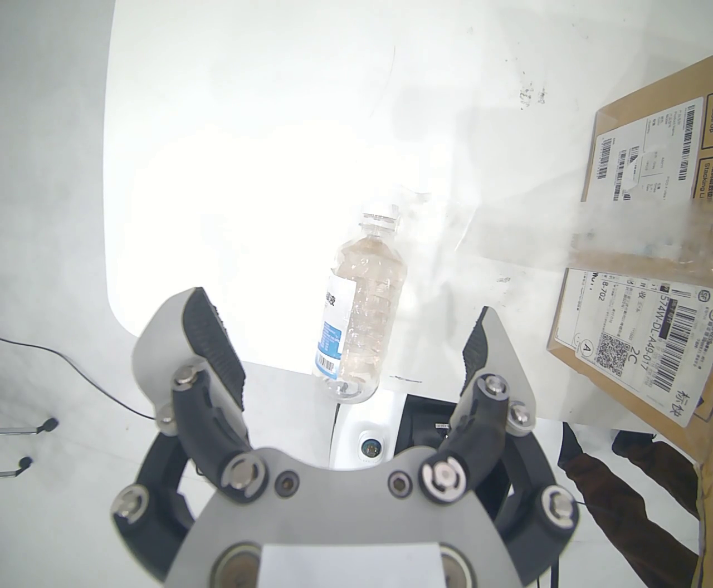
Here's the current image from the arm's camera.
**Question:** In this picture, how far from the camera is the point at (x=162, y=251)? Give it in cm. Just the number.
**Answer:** 28.7

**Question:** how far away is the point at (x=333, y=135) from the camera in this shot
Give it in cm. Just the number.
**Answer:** 24.4

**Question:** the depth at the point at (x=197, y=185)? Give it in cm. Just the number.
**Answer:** 26.6

